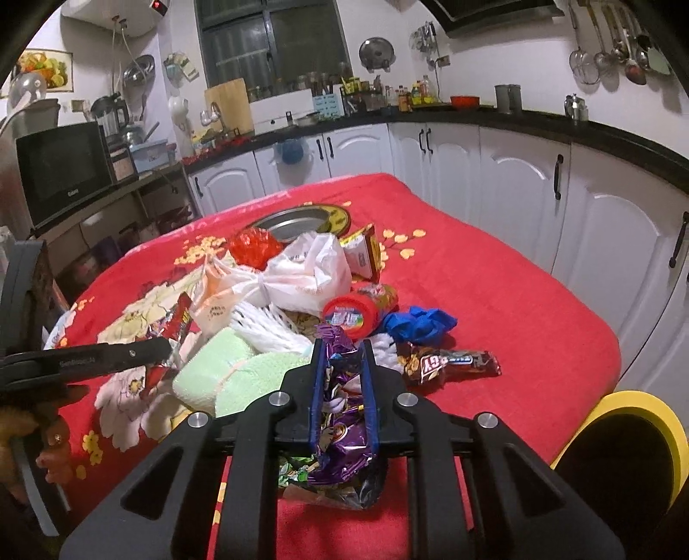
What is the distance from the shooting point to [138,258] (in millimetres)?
502

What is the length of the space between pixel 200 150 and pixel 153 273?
1.681 metres

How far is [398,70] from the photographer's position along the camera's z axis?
5.287 ft

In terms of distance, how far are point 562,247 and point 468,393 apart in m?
0.695

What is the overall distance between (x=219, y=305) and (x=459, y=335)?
21.3 centimetres

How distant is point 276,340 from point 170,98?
2.051m

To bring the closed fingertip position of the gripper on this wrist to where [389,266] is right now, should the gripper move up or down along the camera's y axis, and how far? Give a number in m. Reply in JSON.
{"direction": "up", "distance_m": 0.056}

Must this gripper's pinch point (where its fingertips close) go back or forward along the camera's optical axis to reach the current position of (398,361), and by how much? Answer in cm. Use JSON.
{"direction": "forward", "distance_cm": 3.5}

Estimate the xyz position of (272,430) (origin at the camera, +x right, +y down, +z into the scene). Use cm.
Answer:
(-2.0, 4.2, 6.6)

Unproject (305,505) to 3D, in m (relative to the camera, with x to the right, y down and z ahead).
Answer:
(-0.022, 0.131, 0.114)

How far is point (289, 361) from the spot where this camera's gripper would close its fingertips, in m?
0.054

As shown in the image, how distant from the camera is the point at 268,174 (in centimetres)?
141.9

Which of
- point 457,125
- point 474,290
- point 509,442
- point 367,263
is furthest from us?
point 457,125

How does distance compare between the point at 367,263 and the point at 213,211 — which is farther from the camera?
the point at 213,211

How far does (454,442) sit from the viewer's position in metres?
0.065

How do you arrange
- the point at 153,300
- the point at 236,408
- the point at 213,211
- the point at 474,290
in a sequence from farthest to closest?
1. the point at 213,211
2. the point at 153,300
3. the point at 474,290
4. the point at 236,408

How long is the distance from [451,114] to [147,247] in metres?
1.145

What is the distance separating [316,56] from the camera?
152.2 cm

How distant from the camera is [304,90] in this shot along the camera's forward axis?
163.3 cm

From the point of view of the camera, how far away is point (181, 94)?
53.83 inches

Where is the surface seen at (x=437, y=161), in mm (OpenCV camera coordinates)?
(439, -563, 1085)

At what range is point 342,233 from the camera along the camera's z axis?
0.375 m

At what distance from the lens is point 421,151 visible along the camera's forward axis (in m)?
1.179

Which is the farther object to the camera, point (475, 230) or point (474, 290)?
point (475, 230)

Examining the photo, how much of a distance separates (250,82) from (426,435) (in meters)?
2.366

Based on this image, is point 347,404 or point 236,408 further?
point 236,408

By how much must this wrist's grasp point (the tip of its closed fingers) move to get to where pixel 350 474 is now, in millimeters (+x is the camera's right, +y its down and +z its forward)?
(2, 49, -33)
